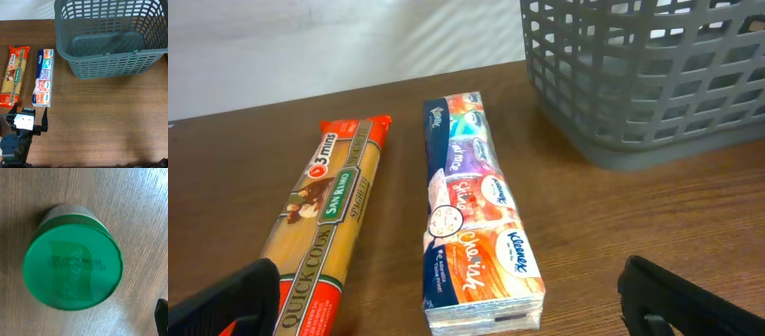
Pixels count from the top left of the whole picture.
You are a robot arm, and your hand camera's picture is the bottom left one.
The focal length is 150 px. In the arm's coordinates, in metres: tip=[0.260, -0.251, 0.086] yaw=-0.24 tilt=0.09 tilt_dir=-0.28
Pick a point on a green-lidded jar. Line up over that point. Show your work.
Green-lidded jar: pixel (72, 268)
Going straight down, the gripper lands at: (76, 293)
Error right in the image ~ -0.002 m
Error up in the image ~ 0.021 m
Image right, in the arm's axes = (cos(yaw), sin(yaw)) = (cos(-0.24), sin(-0.24)) = (0.971, -0.238)
Image up, in the arm's axes = (-sin(yaw), cos(yaw)) = (0.238, 0.971)
Move = error right * image right + error up * image up = -0.002 * (0.971, -0.238) + 0.021 * (0.238, 0.971) = (0.003, 0.021) m
Target = tip + move = (0.260, -0.251) + (0.003, 0.021) = (0.263, -0.230) m
Distance to move = sqrt(0.003**2 + 0.021**2) = 0.021 m
Already lined up (within 0.02 m)? 0.021 >= 0.02, so no
